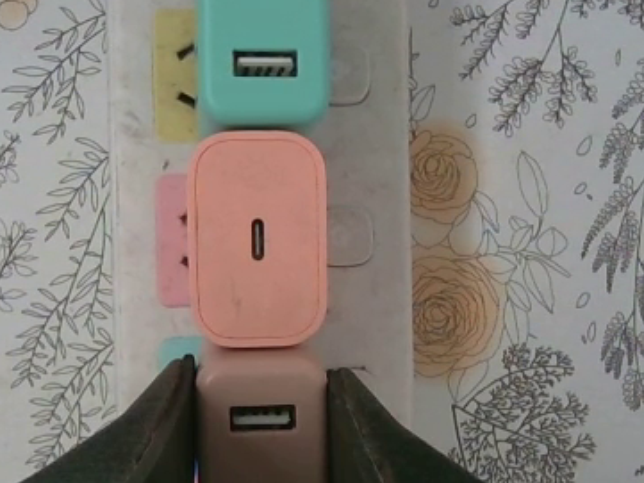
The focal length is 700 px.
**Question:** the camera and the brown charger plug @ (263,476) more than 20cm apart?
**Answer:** Nope

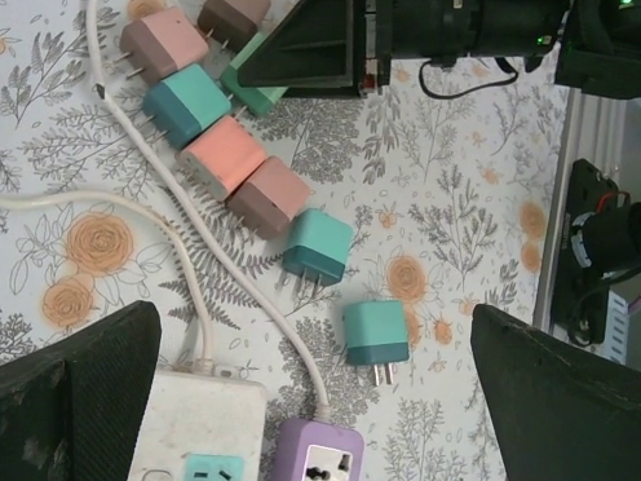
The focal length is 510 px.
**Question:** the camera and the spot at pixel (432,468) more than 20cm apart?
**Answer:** Yep

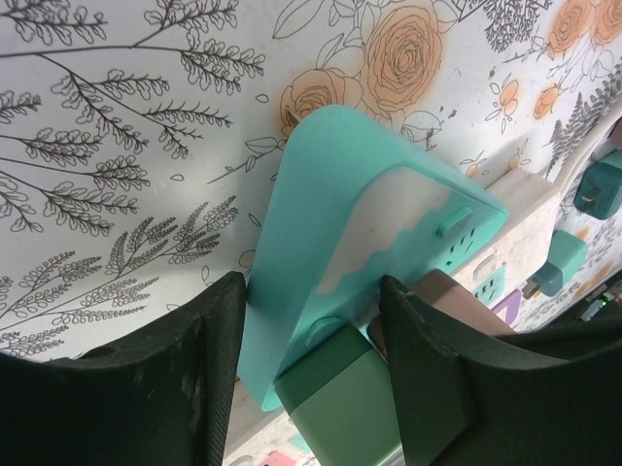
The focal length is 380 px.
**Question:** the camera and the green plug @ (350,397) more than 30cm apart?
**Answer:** Nope

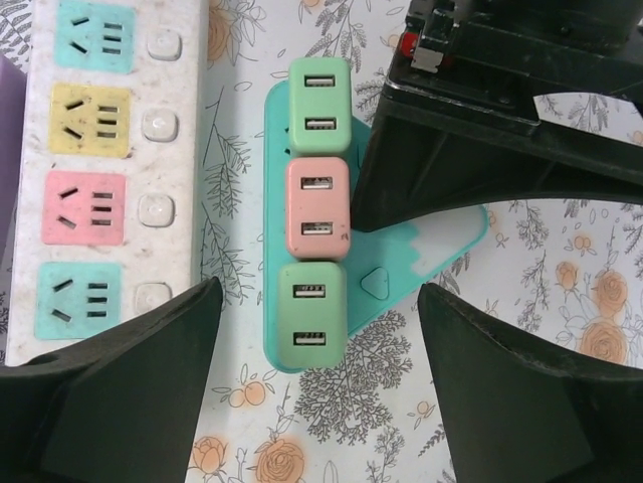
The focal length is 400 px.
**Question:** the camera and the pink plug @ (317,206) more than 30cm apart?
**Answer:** Nope

